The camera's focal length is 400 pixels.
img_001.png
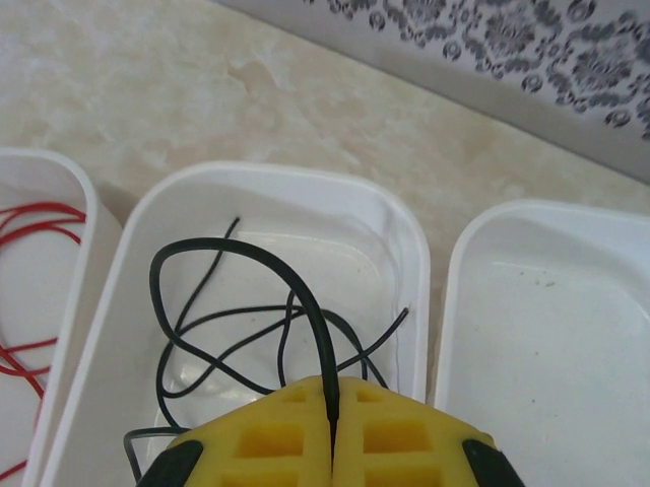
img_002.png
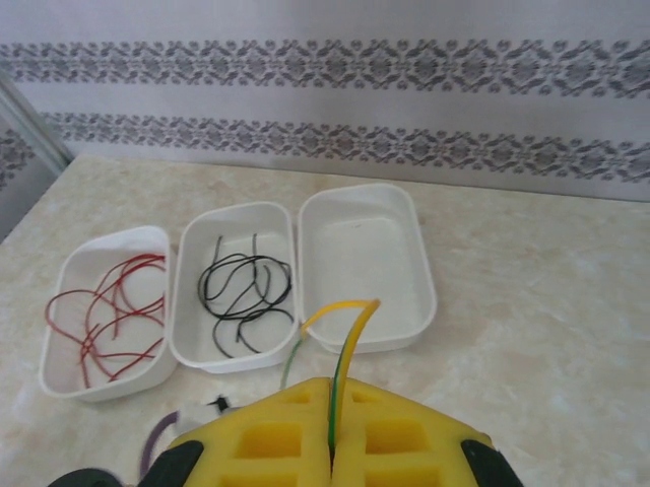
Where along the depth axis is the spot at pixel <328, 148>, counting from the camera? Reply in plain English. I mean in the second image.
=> From where the picture was taken, the spot at pixel <328, 148> is about 665 mm away.
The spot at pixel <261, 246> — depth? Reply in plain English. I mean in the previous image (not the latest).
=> The spot at pixel <261, 246> appears at a camera distance of 274 mm.
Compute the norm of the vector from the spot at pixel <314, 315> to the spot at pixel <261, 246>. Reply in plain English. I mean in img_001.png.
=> The estimated distance from the spot at pixel <261, 246> to the spot at pixel <314, 315> is 190 mm.
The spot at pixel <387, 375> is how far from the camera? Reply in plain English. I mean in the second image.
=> The distance from the camera to the spot at pixel <387, 375> is 488 mm.
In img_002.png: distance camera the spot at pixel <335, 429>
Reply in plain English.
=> The range from the camera to the spot at pixel <335, 429> is 67 mm.
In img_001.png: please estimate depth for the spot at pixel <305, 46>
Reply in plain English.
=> The spot at pixel <305, 46> appears at a camera distance of 340 mm.
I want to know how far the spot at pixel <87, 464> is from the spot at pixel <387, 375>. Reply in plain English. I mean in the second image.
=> As the crow flies, the spot at pixel <87, 464> to the spot at pixel <387, 375> is 375 mm.
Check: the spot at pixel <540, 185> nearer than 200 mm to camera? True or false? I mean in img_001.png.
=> false
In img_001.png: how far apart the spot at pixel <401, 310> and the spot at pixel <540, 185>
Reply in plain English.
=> Going straight from the spot at pixel <401, 310> to the spot at pixel <540, 185> covers 157 mm.
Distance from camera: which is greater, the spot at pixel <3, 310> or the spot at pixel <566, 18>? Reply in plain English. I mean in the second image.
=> When the spot at pixel <3, 310> and the spot at pixel <566, 18> are compared by camera distance, the farther is the spot at pixel <3, 310>.
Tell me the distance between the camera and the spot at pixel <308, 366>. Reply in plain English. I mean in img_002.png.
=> Along the camera's viewing axis, the spot at pixel <308, 366> is 508 mm out.
